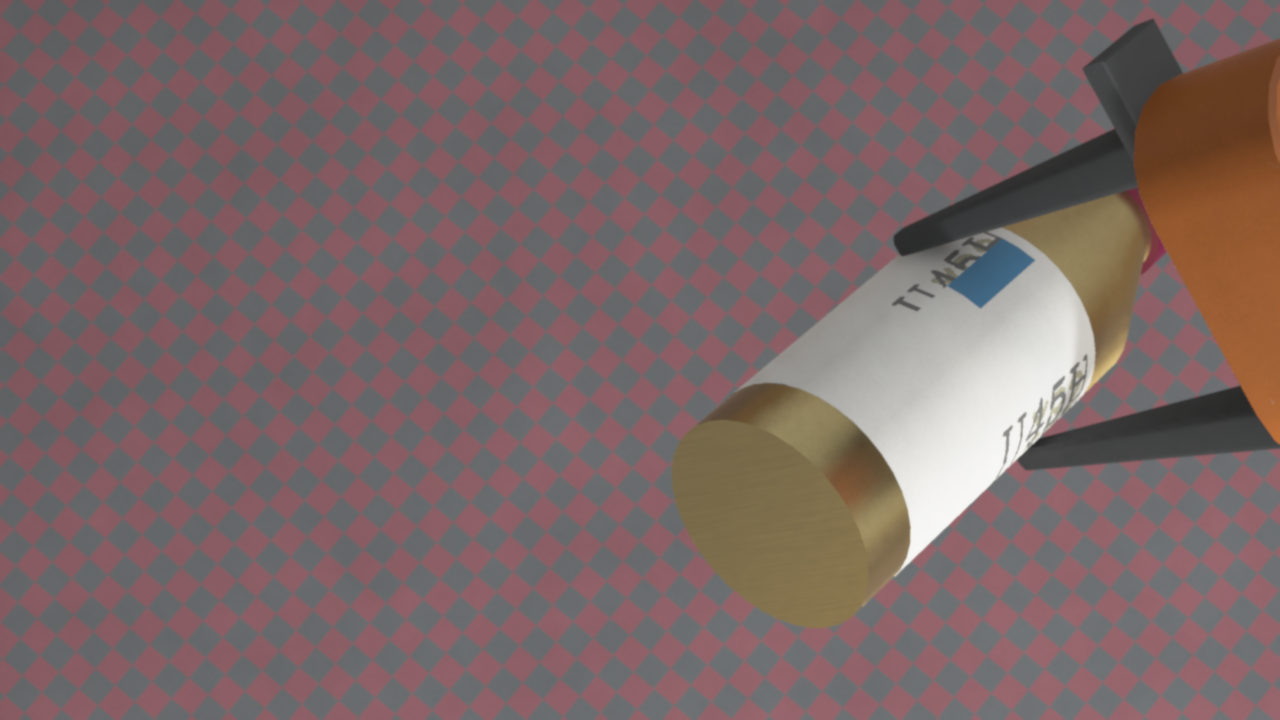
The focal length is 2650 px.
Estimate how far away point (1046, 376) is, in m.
0.57
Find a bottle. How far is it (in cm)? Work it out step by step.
Location: (907, 406)
Endpoints: (849, 296), (1007, 467)
Size in pixels = sqrt((1007 - 849)^2 + (467 - 296)^2) = 233 px
Actual size ≈ 5.0 cm
Depth = focal length * actual size / size in pixels = 2650 * 5.0 / 233 = 56.9 cm
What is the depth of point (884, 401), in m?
0.55
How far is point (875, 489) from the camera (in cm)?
53.6
